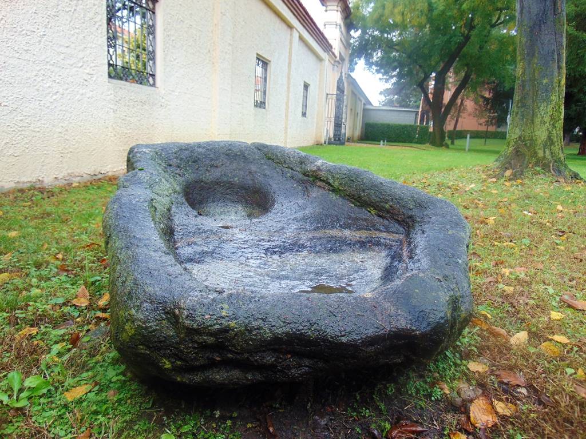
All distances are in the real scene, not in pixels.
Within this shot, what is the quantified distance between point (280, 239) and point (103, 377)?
3.89 ft

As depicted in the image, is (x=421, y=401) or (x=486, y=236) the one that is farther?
(x=486, y=236)

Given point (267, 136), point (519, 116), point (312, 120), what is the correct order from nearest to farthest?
1. point (519, 116)
2. point (267, 136)
3. point (312, 120)

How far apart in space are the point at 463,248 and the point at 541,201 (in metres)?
4.23

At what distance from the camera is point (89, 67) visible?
569 cm

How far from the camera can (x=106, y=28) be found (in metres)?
5.89

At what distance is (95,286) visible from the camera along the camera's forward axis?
2.94 metres

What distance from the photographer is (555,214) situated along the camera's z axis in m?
5.06

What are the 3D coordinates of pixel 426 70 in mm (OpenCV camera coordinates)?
(6342, -7133, 21734)

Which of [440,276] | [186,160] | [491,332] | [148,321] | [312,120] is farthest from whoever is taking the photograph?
[312,120]

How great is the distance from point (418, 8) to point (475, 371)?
61.5ft

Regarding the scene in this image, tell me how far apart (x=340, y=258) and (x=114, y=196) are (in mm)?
1225

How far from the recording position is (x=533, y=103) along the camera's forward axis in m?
7.02

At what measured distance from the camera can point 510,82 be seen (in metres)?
19.4

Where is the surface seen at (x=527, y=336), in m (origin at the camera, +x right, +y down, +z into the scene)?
(1.26, 0.63, 2.45)

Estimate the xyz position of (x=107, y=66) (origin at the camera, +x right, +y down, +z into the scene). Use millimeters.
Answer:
(-2429, -2002, 5965)

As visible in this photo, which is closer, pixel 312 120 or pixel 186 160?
pixel 186 160

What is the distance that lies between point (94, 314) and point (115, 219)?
0.84 m

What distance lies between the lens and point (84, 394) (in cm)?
187

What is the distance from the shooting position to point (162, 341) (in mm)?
1475

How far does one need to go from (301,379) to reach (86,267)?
84.3 inches

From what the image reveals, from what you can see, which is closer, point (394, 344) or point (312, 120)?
point (394, 344)

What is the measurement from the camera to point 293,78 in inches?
547
